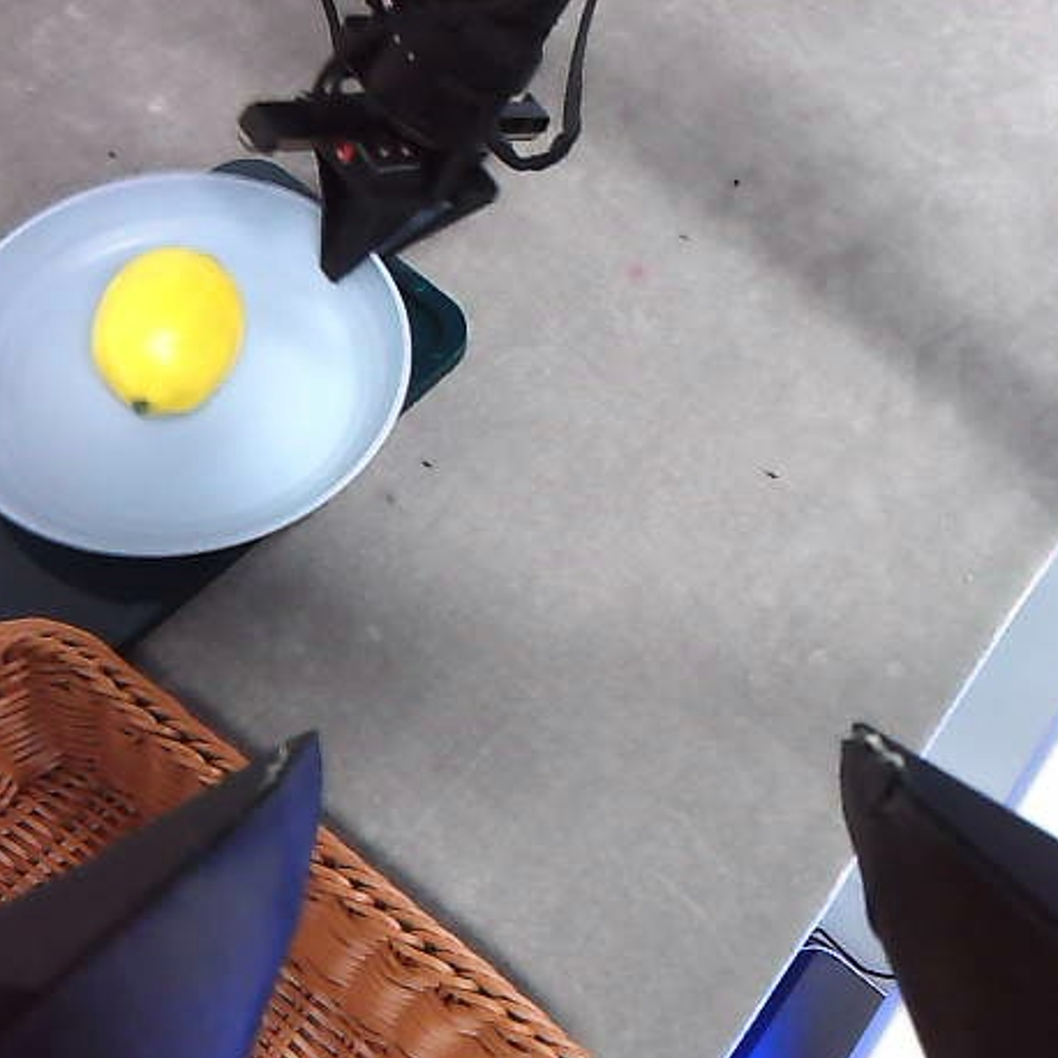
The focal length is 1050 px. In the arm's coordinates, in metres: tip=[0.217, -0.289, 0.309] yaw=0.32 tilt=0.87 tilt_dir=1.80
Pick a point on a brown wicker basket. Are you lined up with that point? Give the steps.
Brown wicker basket: pixel (26, 747)
Where the gripper would land if lowered straight down: (514, 989)
Gap right in the image: about -0.182 m
Gap up in the image: about 0.087 m
Image right, in the arm's axes = (cos(yaw), sin(yaw)) = (cos(0.32), sin(0.32)) = (0.949, 0.315)
Image up, in the arm's axes = (-sin(yaw), cos(yaw)) = (-0.315, 0.949)
Move = gap right * image right + gap up * image up = -0.182 * (0.949, 0.315) + 0.087 * (-0.315, 0.949) = (-0.200, 0.025) m
New position = tip + move = (0.217, -0.289) + (-0.200, 0.025) = (0.017, -0.264) m
Distance to move = sqrt((-0.200)^2 + 0.025^2) = 0.202 m
Lined up (within 0.02 m)? 0.202 >= 0.02, so no
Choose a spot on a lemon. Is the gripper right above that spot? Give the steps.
Lemon: pixel (169, 313)
Where the gripper would land if lowered straight down: (514, 989)
Gap right in the image: about -0.150 m
Gap up in the image: about 0.259 m
Image right, in the arm's axes = (cos(yaw), sin(yaw)) = (cos(0.32), sin(0.32)) = (0.949, 0.315)
Image up, in the arm's axes = (-sin(yaw), cos(yaw)) = (-0.315, 0.949)
Move = gap right * image right + gap up * image up = -0.150 * (0.949, 0.315) + 0.259 * (-0.315, 0.949) = (-0.224, 0.199) m
New position = tip + move = (0.217, -0.289) + (-0.224, 0.199) = (-0.007, -0.090) m
Distance to move = sqrt((-0.224)^2 + 0.199^2) = 0.300 m
Lined up (within 0.02 m)? 0.300 >= 0.02, so no
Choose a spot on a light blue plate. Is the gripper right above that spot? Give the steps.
Light blue plate: pixel (88, 474)
Where the gripper would land if lowered straight down: (514, 989)
Gap right in the image: about -0.189 m
Gap up in the image: about 0.211 m
Image right, in the arm's axes = (cos(yaw), sin(yaw)) = (cos(0.32), sin(0.32)) = (0.949, 0.315)
Image up, in the arm's axes = (-sin(yaw), cos(yaw)) = (-0.315, 0.949)
Move = gap right * image right + gap up * image up = -0.189 * (0.949, 0.315) + 0.211 * (-0.315, 0.949) = (-0.246, 0.141) m
New position = tip + move = (0.217, -0.289) + (-0.246, 0.141) = (-0.029, -0.148) m
Distance to move = sqrt((-0.246)^2 + 0.141^2) = 0.284 m
Lined up (within 0.02 m)? 0.284 >= 0.02, so no
